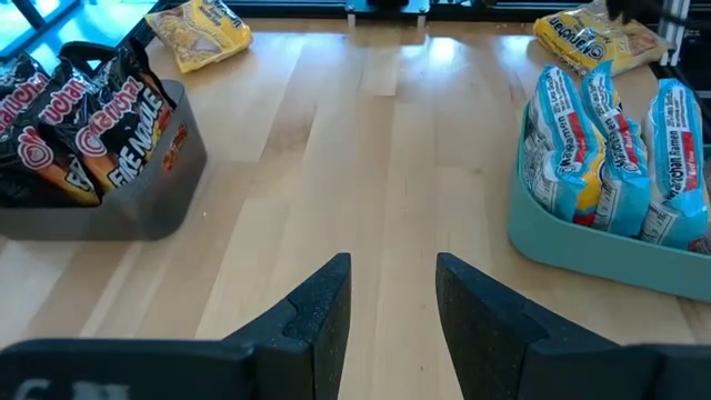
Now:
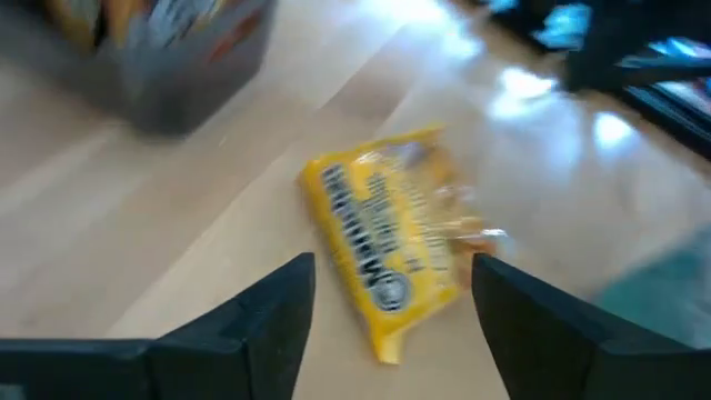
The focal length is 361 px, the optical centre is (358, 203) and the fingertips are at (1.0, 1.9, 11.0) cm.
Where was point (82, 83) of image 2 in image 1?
[103, 226]
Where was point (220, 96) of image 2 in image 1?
[190, 187]
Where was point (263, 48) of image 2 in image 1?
[201, 141]
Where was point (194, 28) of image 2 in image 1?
[148, 155]
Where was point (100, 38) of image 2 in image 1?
[100, 195]
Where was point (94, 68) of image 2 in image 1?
[104, 212]
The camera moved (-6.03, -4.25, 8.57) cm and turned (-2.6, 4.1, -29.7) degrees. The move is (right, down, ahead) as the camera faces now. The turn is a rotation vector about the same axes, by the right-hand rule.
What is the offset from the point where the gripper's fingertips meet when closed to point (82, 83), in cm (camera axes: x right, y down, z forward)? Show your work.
Same point in image 1: (103, 226)
Lens distortion: small, but the shift is too small to rely on once the turn is undone
Depth by eye ≈ 20.4 cm
Right of the camera ≈ -15.8 cm
Down from the camera ≈ -6.9 cm
Offset = (right, down, depth) − fingertips = (-15.8, -6.9, 20.4) − (1.0, 1.9, 11.0) = (-16.8, -8.8, 9.4) cm
Is that point where the fingertips would close? no
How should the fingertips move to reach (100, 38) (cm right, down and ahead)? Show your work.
Same point in image 1: (100, 195)
Lens distortion: small
Without the rotation = (100, 195) rotated by (2.6, -4.1, 29.7) degrees = (102, 36)
Disparity in x = 102 − 100 = 2 px, too small to triangulate
Depth by eye ≈ 17.8 cm
Right of the camera ≈ -12.9 cm
Down from the camera ≈ -8.3 cm
Offset = (right, down, depth) − fingertips = (-12.9, -8.3, 17.8) − (1.0, 1.9, 11.0) = (-13.9, -10.2, 6.8) cm
Is that point where the fingertips would close? no
